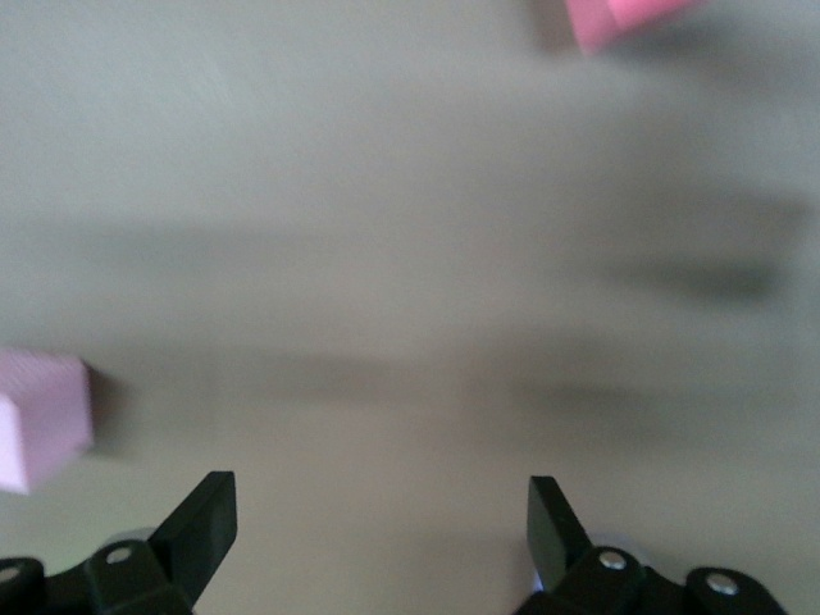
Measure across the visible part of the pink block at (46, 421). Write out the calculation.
Real span ~ 8.4 cm
Endpoints: (46, 354), (46, 479)
Apparent span = 479 - 354 = 125 px
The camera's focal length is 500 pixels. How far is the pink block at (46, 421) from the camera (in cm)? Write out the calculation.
Distance from the camera = focal length * real span / apparent span = 500 * 8.4 / 125 = 33.6 cm
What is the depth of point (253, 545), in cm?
37.6
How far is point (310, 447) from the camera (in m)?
0.349
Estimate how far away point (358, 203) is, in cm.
30.0
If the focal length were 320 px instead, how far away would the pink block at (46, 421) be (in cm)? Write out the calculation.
Distance from the camera = focal length * real span / apparent span = 320 * 8.4 / 125 = 21.5 cm
